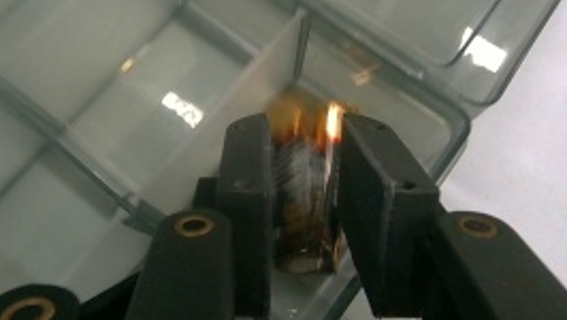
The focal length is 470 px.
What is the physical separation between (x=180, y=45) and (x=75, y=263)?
0.077 metres

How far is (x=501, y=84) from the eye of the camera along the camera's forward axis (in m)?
0.157

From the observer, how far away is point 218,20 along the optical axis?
0.516ft

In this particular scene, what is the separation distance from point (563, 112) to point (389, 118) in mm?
59

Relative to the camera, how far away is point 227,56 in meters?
0.155

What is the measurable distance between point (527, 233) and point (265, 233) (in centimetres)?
10.4

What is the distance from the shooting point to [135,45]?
0.150 m

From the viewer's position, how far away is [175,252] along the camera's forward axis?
0.063m

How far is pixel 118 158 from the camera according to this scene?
0.475 ft

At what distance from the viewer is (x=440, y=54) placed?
15.7 centimetres

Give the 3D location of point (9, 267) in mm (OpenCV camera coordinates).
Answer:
(-82, 32, 136)

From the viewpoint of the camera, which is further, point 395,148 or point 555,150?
point 555,150

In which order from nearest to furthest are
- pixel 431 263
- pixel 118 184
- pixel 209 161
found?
pixel 431 263
pixel 209 161
pixel 118 184

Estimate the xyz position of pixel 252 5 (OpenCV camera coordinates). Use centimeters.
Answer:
(-1.1, -5.4, 15.9)

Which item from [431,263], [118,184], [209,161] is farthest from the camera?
[118,184]

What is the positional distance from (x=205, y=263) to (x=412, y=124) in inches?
3.95

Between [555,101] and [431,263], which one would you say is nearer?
[431,263]

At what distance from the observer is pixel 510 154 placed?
151 millimetres

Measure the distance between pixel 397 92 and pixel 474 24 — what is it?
1.99 inches

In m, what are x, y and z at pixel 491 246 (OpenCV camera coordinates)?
(0.029, 0.012, 0.066)

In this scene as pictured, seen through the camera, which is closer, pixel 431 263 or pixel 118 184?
pixel 431 263

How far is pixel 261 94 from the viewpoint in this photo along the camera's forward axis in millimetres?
119

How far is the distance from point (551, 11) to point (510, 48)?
0.071ft
